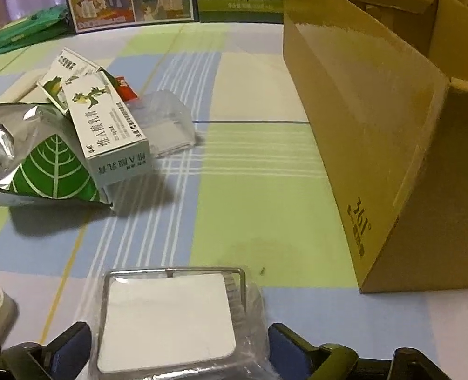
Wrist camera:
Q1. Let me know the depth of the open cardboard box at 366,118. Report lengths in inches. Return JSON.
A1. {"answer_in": 7.0}

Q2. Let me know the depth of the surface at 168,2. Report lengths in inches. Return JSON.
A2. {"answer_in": 20.7}

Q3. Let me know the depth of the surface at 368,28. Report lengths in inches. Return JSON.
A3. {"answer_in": 6.2}

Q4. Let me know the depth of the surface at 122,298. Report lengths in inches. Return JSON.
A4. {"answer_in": 5.2}

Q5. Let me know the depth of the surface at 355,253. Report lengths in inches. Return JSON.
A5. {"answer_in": 7.9}

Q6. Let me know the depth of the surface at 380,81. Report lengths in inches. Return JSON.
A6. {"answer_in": 6.1}

